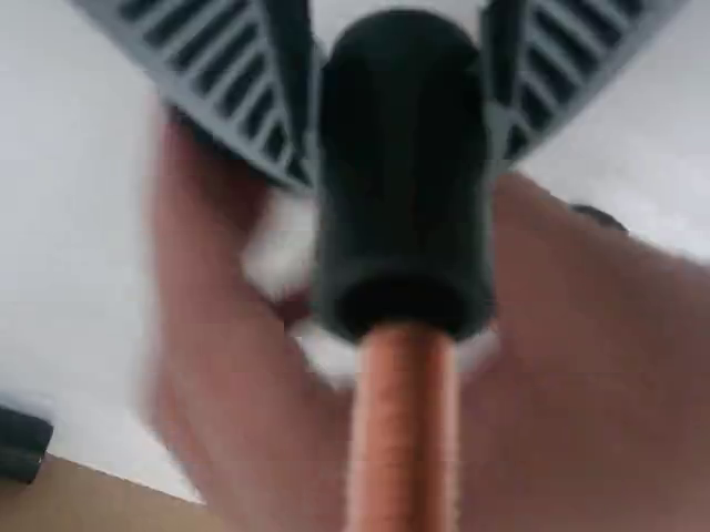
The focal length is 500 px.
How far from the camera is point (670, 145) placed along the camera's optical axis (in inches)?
10.52

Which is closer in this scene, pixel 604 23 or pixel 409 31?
pixel 604 23

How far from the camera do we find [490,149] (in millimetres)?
88

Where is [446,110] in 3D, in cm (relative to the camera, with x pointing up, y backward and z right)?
(2.5, -8.4, 1.6)

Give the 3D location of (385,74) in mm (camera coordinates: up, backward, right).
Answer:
(31, -86, 6)

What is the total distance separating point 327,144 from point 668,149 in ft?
0.828

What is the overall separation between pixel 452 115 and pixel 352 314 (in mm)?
37

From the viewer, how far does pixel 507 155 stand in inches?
3.54

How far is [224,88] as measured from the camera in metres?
0.073

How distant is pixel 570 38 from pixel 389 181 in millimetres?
31

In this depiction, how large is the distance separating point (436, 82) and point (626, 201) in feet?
0.777

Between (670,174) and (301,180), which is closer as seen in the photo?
(301,180)

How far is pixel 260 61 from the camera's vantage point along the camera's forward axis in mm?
74

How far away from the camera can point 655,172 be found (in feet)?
0.894

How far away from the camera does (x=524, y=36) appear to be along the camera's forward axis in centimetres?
7.0

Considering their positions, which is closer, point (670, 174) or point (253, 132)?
point (253, 132)

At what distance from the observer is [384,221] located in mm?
75
